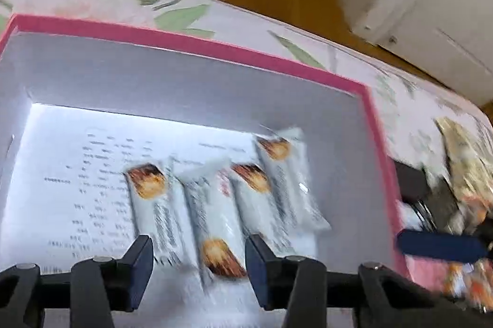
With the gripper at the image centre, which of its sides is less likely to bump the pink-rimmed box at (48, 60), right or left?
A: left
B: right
B
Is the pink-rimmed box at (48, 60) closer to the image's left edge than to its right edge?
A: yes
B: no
A
